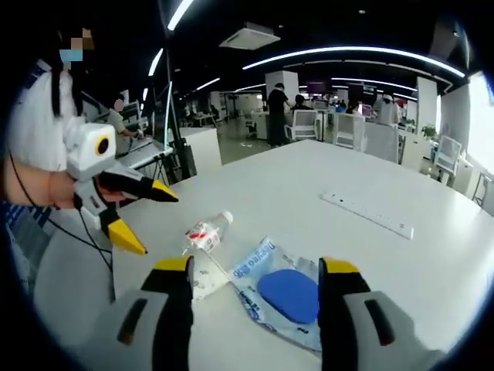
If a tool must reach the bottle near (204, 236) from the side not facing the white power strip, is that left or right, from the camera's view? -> left
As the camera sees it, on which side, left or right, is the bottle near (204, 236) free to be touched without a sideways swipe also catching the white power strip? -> left
